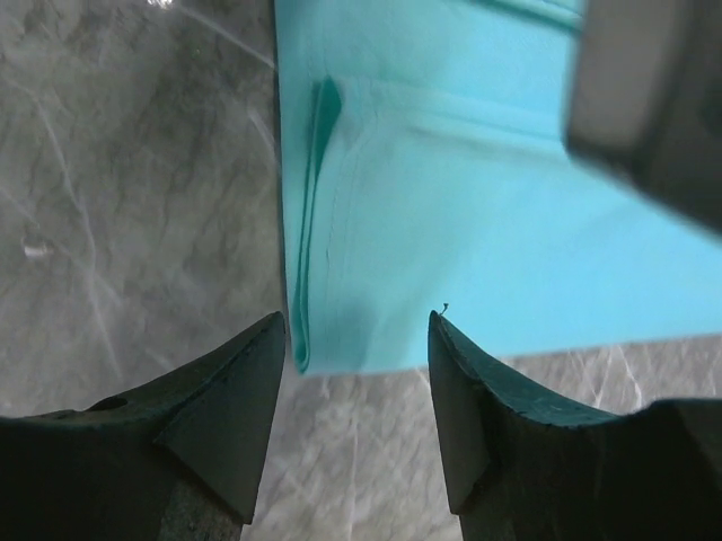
Query: What's the spacing between the jaw tips and the teal cloth at (x=434, y=191)?
Result: 6.7 cm.
